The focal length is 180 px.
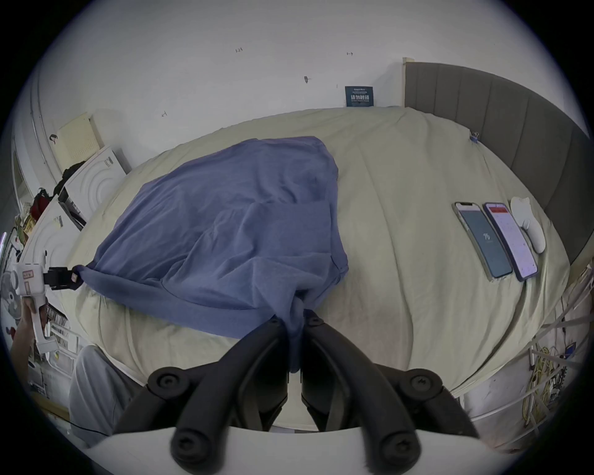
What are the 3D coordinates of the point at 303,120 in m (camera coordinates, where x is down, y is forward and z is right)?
(-0.451, 0.582, 0.024)

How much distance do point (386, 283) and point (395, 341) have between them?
0.201ft

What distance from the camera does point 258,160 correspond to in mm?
346

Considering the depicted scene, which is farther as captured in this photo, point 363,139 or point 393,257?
point 363,139

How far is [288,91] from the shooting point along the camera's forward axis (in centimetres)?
78.4

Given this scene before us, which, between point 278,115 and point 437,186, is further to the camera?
point 278,115

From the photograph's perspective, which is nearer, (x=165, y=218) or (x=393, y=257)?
(x=393, y=257)

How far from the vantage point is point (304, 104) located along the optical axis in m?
0.846

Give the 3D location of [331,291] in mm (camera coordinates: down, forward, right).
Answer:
(54, 168, 34)

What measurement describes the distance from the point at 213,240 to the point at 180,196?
197mm

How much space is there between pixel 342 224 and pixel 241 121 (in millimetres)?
1058

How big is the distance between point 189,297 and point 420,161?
46.3 centimetres

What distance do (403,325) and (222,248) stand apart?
220 millimetres

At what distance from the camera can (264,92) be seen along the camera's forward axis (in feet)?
2.554

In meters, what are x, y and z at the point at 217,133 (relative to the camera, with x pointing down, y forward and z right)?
(-0.556, 0.766, -0.423)

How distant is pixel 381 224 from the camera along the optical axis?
0.211 metres

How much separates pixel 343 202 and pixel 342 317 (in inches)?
6.26

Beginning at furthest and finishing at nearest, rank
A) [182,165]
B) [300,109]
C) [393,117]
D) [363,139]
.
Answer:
[300,109] → [393,117] → [182,165] → [363,139]

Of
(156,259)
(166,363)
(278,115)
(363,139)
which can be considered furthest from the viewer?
(278,115)

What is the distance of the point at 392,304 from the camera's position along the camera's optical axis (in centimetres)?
14.9

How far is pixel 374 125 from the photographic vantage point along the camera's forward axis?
444 mm

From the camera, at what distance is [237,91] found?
0.760 m

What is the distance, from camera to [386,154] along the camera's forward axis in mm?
318
